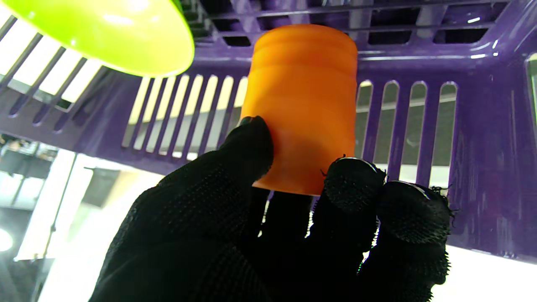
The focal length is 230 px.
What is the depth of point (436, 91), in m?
0.183
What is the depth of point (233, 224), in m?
0.072
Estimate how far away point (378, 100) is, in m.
0.198
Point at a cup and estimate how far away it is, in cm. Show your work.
Position in the image: (303, 105)
Endpoints: (295, 193), (301, 24)
Apparent size = √((301 - 295)² + (193 - 24)²) = 169 px
Physical size ≈ 9.2 cm
Depth = focal length · physical size / apparent size = 230 · 9.2 / 169 = 12.5 cm
